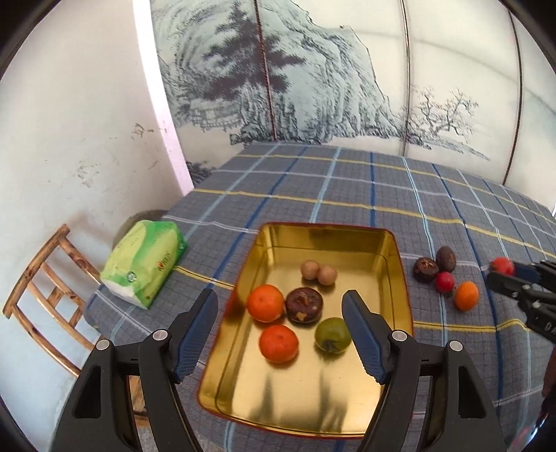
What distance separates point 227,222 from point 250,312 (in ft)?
0.662

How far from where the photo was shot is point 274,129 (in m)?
0.743

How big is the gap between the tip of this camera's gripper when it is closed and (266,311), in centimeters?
9.1

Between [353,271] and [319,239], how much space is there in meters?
0.064

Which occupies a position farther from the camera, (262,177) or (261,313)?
(262,177)

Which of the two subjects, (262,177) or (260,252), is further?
(262,177)

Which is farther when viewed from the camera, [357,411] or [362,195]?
[362,195]

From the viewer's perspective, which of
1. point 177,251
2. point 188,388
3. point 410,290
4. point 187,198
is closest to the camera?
point 188,388

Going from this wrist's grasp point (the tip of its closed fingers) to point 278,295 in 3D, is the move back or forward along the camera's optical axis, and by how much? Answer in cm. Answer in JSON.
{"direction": "forward", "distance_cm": 8.9}

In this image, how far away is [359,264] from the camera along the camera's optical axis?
275 millimetres

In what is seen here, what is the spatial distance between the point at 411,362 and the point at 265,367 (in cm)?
17.3

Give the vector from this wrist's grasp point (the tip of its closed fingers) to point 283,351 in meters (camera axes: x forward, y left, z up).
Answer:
(0.045, -0.004, -0.071)

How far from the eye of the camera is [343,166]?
0.510 m

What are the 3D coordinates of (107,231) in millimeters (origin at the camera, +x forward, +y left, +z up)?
(696, 727, 18)

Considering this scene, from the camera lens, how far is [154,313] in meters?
0.244

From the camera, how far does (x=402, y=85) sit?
48.9 cm

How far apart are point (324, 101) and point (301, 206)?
0.478 metres

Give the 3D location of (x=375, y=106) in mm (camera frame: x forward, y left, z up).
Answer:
(577, -325, 435)

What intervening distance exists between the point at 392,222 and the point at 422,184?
0.203 metres

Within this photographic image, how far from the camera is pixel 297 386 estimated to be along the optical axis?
171 mm

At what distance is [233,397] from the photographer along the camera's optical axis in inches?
6.47

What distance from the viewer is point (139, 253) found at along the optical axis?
252 millimetres

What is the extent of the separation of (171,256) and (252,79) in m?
0.678

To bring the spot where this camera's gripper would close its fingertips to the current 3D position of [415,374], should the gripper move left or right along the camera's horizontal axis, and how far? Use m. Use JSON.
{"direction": "right", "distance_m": 0.045}

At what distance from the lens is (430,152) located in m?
0.594

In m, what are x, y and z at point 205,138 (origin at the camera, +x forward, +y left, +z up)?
(0.836, 0.324, 0.429)

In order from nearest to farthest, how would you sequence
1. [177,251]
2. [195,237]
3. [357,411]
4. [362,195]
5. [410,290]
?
[357,411] < [410,290] < [177,251] < [195,237] < [362,195]
